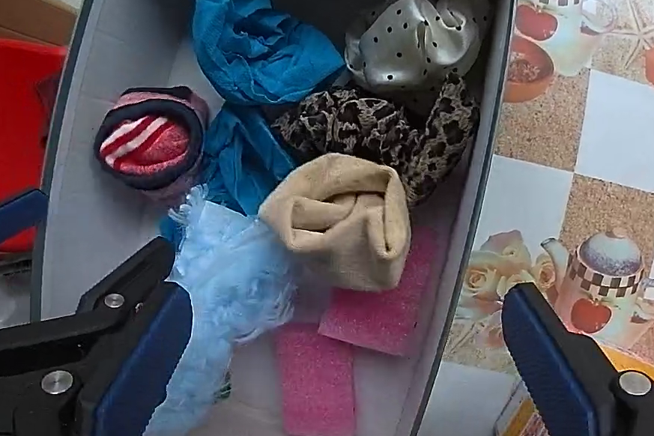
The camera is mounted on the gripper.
**Tell me if the beige terry-cloth sock would slide into a 1 in opening without touching the sides. (yes/no)**
no

